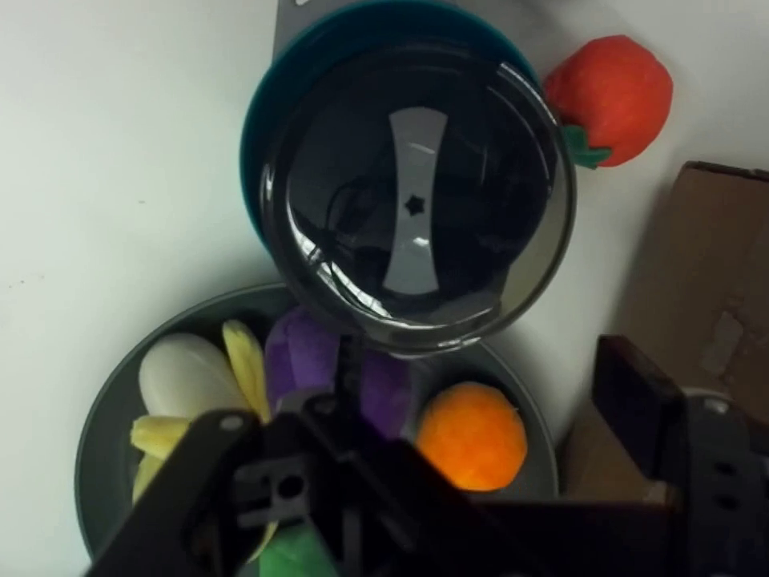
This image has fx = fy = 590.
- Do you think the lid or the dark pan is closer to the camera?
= lid
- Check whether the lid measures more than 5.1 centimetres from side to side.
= Yes.
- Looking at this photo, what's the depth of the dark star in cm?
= 20.4
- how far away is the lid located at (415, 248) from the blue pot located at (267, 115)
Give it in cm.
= 6.9
